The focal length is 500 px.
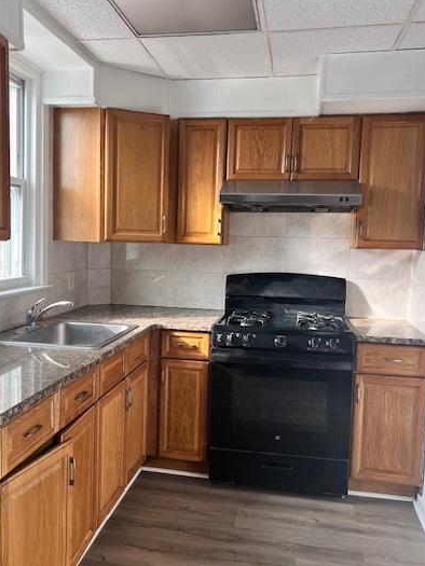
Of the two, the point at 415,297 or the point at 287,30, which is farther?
the point at 415,297

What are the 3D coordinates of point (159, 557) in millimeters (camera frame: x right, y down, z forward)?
(-234, 1205, 2164)

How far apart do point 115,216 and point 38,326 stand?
0.82 m

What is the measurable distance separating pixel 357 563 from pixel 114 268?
2296mm

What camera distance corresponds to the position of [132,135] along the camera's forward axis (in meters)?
2.96

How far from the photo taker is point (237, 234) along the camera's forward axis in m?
3.34

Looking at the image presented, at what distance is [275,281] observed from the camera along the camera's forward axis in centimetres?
330

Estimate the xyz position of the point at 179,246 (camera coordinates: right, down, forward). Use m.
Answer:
(-0.23, -0.25, 3.41)

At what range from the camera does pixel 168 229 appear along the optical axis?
309 centimetres

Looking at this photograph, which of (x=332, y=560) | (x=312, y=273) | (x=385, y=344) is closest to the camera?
(x=332, y=560)

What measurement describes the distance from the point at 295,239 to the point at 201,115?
990 mm

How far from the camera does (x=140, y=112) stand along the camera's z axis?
2.97 meters

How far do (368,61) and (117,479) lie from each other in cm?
247

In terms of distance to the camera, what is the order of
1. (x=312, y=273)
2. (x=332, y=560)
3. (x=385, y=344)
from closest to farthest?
(x=332, y=560), (x=385, y=344), (x=312, y=273)

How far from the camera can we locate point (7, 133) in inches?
75.2

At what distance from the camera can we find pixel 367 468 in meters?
2.75

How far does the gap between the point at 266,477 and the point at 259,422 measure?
0.31 metres

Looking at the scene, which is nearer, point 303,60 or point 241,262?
point 303,60

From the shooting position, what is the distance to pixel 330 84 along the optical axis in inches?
104

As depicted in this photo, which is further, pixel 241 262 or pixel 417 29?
pixel 241 262

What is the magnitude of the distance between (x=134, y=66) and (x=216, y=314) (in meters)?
1.57

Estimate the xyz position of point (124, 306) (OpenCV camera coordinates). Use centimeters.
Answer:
(-61, 16, 344)

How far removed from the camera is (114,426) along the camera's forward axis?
2341 mm
